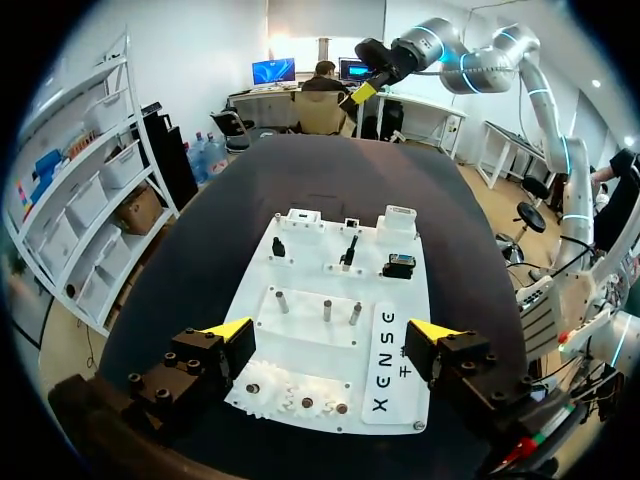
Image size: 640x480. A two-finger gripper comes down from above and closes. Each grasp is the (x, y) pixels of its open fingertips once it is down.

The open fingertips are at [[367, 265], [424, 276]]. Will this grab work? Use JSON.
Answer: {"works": true}

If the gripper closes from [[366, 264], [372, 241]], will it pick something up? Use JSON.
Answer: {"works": false, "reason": "misses"}

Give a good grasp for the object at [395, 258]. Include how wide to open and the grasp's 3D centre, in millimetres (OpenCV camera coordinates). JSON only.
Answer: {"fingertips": [[373, 265], [420, 278]], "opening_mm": 69, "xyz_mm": [91, 37, 273]}

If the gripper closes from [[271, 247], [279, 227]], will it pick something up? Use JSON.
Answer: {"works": false, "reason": "misses"}

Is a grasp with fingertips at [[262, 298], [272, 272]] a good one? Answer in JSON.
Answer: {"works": false, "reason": "misses"}

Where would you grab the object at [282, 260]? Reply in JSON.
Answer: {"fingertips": [[264, 255], [298, 258]]}

